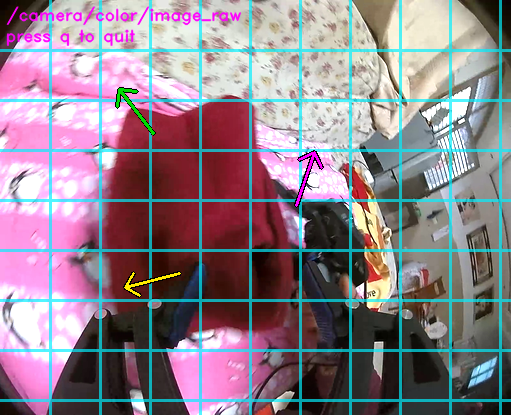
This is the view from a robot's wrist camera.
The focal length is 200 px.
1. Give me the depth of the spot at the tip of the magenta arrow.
About 53.9 cm
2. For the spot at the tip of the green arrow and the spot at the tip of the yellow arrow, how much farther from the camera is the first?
About 6.9 cm
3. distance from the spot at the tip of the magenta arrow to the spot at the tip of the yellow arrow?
About 55.1 cm
